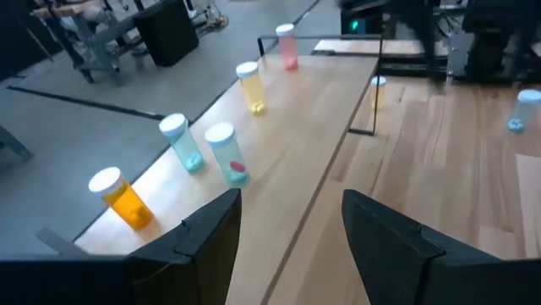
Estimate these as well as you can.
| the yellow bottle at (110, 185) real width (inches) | 0.9 |
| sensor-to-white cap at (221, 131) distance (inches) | 9.4 |
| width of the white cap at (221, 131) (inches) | 1.0 |
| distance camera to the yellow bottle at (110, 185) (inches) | 8.6 |
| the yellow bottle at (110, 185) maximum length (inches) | 2.5 |
